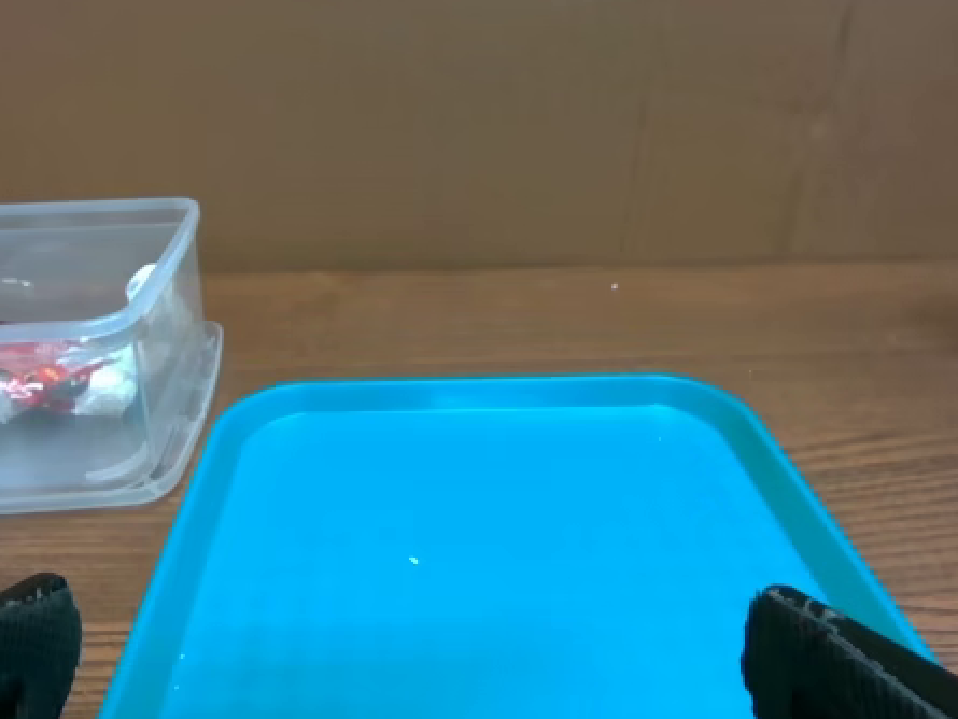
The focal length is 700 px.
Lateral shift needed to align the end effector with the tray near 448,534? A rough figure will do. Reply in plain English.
Just about 15 millimetres right.
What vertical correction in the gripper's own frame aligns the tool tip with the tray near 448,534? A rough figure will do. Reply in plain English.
Shift 146 millimetres down.
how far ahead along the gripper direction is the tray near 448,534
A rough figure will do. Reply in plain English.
193 millimetres or so.
